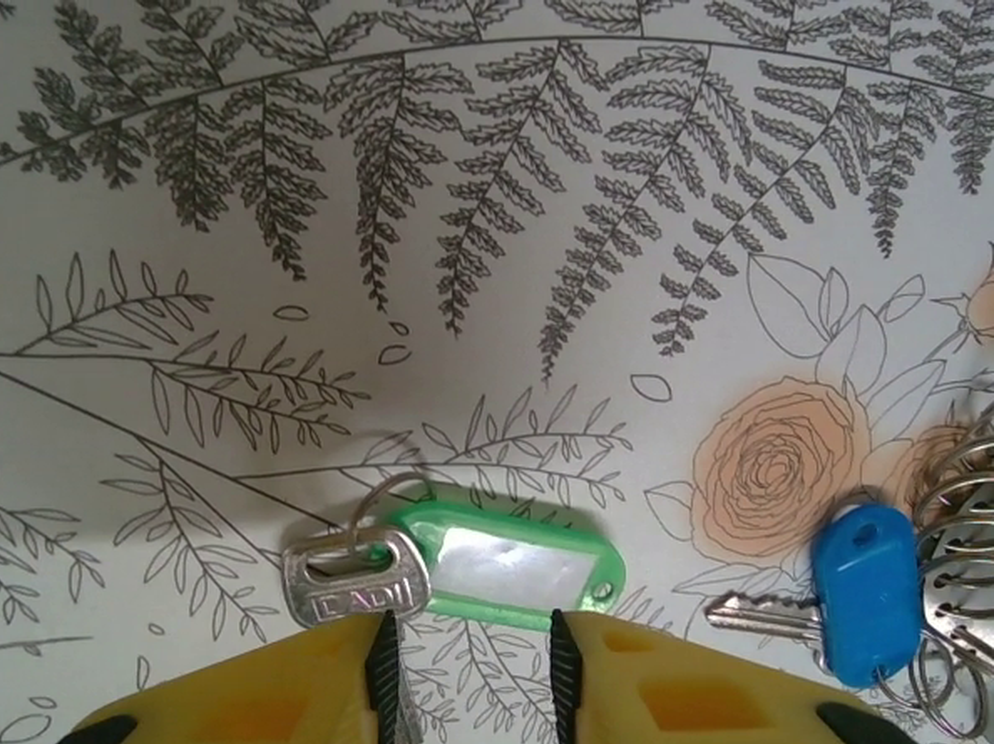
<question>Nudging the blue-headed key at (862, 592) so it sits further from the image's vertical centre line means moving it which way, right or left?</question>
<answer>Right.</answer>
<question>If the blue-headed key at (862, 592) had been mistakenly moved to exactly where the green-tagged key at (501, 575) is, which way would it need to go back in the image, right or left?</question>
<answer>Right.</answer>
